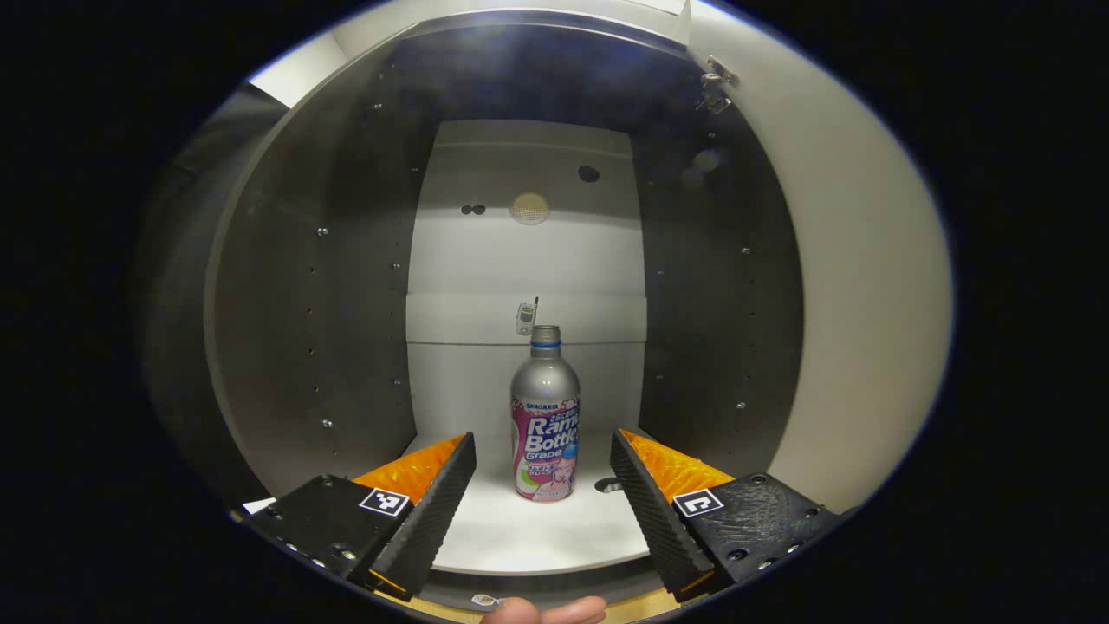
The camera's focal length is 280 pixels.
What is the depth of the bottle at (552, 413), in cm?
22.6
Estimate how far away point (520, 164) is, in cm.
38.8
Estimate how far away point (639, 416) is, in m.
0.405
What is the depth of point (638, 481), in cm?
9.5
